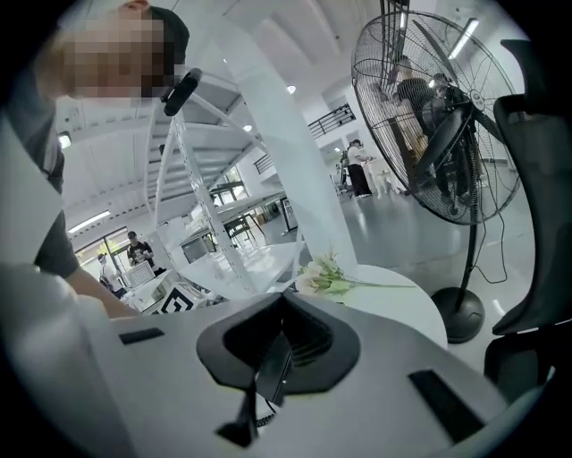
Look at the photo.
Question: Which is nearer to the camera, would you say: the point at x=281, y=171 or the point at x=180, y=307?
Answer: point at x=180, y=307

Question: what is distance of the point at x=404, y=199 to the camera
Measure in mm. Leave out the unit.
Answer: 1867

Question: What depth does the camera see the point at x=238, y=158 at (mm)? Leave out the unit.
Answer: 1020

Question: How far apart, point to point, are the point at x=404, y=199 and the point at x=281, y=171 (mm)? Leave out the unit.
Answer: 2351

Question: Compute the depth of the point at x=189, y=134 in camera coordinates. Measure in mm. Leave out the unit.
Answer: 495

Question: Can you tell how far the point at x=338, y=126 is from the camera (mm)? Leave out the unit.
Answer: 4574

